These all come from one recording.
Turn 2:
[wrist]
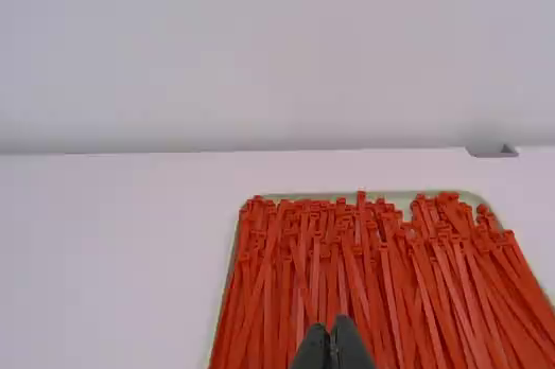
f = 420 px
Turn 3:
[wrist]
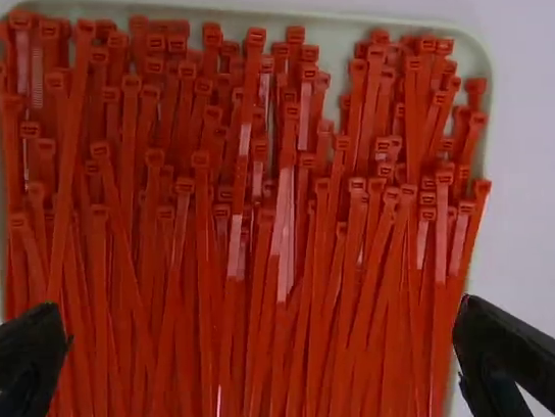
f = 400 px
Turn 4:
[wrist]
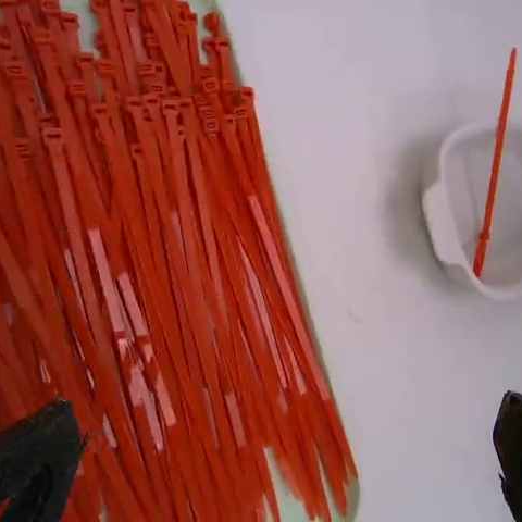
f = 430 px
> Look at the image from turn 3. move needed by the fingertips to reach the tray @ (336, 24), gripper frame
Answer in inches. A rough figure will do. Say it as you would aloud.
Right two inches, up two inches and forward six inches.
